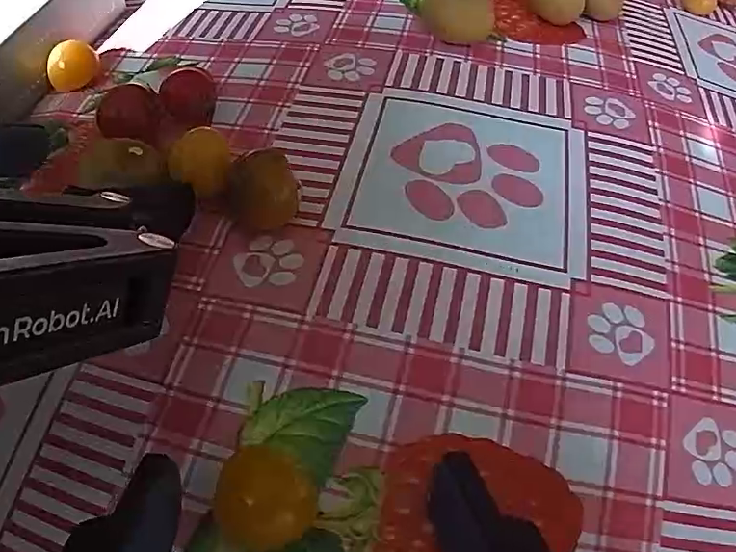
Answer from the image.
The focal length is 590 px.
With the brown-yellow fruit near (454, 11) as the reference, the yellow cherry tomato near (267, 497) lies to the left in the picture.
versus the yellow cherry tomato near (267, 497), the brown-yellow fruit near (454, 11) in camera depth: farther
Carrying the orange-yellow fruit near (74, 63) to the yellow cherry tomato near (267, 497) means a horizontal move to the right in the frame.
The vertical direction in the picture that takes the orange-yellow fruit near (74, 63) to the yellow cherry tomato near (267, 497) is down.
